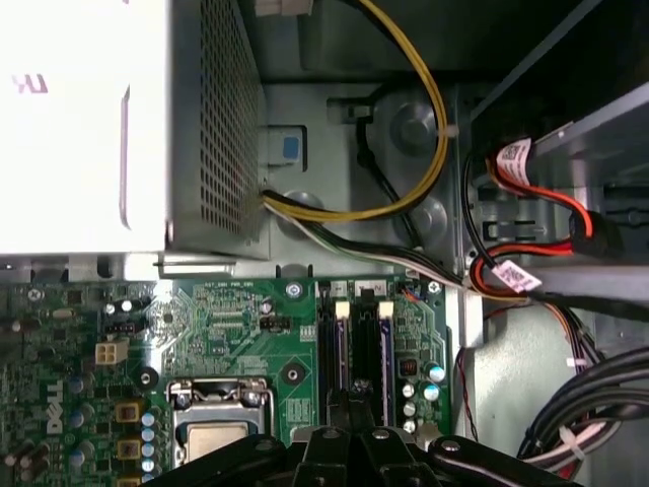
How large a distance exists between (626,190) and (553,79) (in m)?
0.117

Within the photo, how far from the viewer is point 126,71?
0.068 meters

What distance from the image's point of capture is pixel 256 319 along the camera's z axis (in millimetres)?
207

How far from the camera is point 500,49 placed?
0.606ft

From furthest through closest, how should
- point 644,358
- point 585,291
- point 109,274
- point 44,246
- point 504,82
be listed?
point 109,274, point 504,82, point 644,358, point 585,291, point 44,246

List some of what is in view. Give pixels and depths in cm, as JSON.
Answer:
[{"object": "metal power box", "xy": [203, 122], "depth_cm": 9.1}]

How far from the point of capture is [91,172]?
2.66 inches

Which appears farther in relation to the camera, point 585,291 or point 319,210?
point 319,210

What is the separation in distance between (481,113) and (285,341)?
153mm

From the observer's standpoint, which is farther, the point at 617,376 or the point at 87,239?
the point at 617,376

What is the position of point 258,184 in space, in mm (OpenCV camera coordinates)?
(-30, -29, 182)

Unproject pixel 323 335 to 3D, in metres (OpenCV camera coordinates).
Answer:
(0.000, 0.044, 0.205)

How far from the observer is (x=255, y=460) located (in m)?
0.101

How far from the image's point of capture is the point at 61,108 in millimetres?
68

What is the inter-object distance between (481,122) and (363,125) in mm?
61

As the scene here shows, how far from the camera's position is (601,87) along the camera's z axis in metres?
0.120

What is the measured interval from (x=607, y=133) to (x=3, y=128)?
161 mm

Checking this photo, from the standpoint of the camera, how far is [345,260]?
0.716ft
